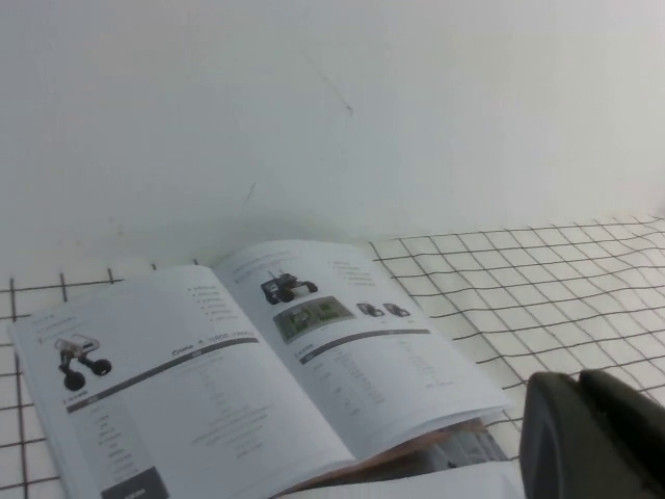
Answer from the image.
The distance separating the surface at 287,333 and the surface at 425,107 is roughly 0.318 m.
The segment joining the surface at 652,219 and the surface at 550,265 has a length of 0.319 m.
Relative to the camera, the surface at 287,333 sits at a depth of 0.639 m.
The camera's distance to the surface at 294,306 comes out to 0.667 m.
